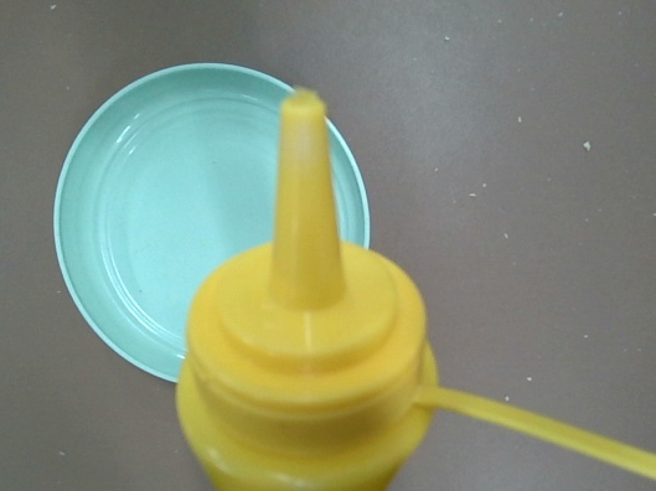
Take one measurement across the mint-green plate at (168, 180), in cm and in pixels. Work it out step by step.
Actual size ≈ 18.6 cm
Edge pixels: (85, 318), (252, 71)
Size in the image = sqrt((252 - 85)^2 + (318 - 71)^2) = 298 px
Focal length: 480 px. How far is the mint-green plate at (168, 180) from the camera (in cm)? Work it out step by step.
Distance from the camera = focal length * actual size / size in the image = 480 * 18.6 / 298 = 30.0 cm
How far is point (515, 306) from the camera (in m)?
0.317
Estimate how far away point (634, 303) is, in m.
0.313
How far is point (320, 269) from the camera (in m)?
0.081
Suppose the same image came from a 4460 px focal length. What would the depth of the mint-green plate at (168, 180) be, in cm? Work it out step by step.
Distance from the camera = focal length * actual size / size in the image = 4460 * 18.6 / 298 = 278.4 cm
